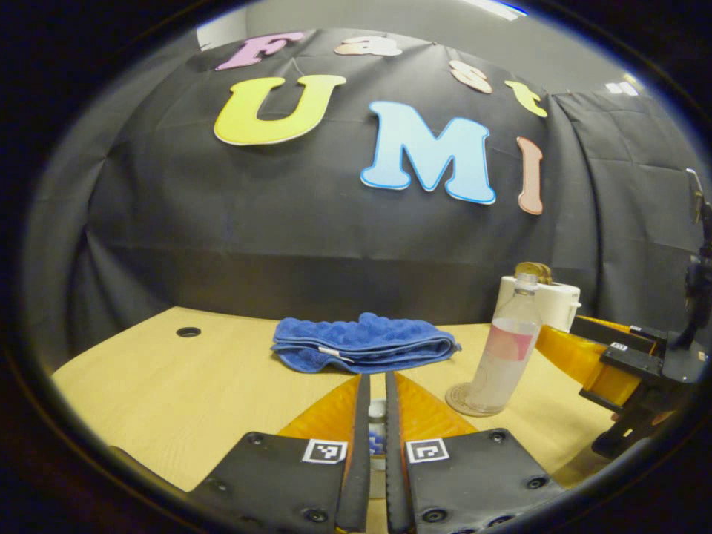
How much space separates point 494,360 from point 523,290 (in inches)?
3.75

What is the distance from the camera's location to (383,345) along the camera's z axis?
385 millimetres

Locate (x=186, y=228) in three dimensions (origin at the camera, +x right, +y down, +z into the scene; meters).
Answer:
(-0.434, -0.111, 0.486)

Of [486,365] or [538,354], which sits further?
[538,354]

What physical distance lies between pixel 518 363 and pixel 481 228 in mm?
463

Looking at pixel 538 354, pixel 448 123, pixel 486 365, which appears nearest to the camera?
pixel 486 365

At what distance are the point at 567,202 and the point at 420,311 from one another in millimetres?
662

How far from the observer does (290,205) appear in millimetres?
522

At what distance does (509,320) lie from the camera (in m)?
0.206

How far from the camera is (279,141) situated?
0.493 m

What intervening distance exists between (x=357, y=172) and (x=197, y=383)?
1.919 feet

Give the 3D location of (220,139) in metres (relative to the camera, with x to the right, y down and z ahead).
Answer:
(-0.367, -0.380, 0.467)

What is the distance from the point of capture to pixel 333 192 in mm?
531

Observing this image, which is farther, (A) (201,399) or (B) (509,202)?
(B) (509,202)

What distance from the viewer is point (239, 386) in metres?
0.280

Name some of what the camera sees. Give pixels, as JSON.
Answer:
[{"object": "teapot lid", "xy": [377, 412]}]

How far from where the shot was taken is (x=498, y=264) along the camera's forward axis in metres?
0.566

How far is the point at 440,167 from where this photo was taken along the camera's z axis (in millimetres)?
526
